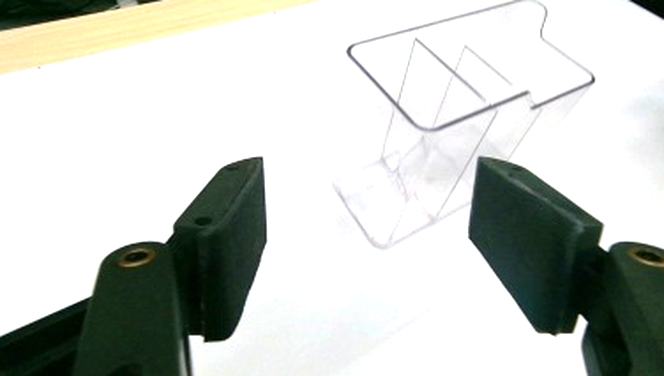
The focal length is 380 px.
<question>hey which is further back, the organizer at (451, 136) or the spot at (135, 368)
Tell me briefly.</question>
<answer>The organizer at (451, 136).</answer>
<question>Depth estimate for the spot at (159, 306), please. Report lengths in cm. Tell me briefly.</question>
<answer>6.2 cm from the camera.</answer>
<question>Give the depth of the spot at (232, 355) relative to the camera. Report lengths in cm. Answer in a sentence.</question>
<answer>It's about 18.9 cm away.</answer>
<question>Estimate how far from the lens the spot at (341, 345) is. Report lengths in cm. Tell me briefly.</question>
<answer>Somewhere near 19.5 cm.</answer>
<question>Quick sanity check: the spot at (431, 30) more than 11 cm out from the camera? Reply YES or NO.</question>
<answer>YES.</answer>
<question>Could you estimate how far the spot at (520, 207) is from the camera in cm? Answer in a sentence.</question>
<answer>The camera is 8.6 cm from the spot at (520, 207).</answer>
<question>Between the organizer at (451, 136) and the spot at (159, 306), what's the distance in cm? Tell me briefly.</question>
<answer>Just about 12.8 cm.</answer>
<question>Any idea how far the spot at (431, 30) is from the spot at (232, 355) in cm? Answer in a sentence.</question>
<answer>That's roughly 19.1 cm.</answer>
